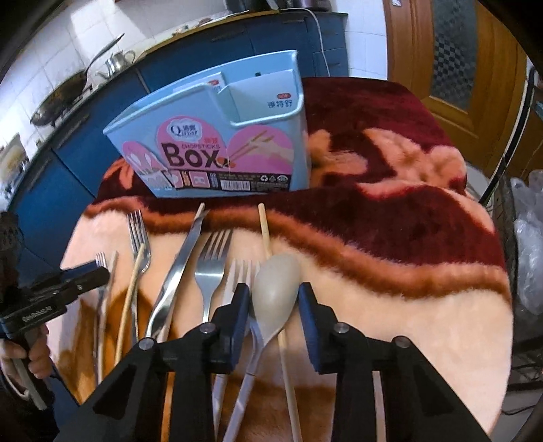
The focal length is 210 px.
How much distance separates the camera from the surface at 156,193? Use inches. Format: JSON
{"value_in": 8.6}

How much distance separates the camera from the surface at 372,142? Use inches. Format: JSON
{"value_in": 7.3}

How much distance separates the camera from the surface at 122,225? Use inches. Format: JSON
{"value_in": 8.2}

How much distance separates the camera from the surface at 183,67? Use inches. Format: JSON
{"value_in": 19.8}

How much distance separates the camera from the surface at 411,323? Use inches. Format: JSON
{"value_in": 3.9}

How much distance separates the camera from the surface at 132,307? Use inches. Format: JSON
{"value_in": 5.7}

